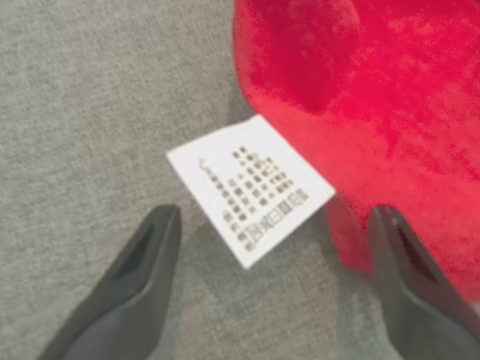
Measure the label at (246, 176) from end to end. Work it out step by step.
True size ≈ 2.8 cm
Endpoints: (210, 132), (292, 233)
Size in pixels = √((292 - 210)² + (233 - 132)²) = 130 px
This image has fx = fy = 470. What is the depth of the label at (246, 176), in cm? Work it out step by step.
Depth = focal length × true size / size in pixels = 470 × 2.8 / 130 = 10.1 cm
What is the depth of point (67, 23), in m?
0.153
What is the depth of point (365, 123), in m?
0.122
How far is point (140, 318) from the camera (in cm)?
7.9
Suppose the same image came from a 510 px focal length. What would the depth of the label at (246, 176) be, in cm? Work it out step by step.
Depth = focal length × true size / size in pixels = 510 × 2.8 / 130 = 11.0 cm
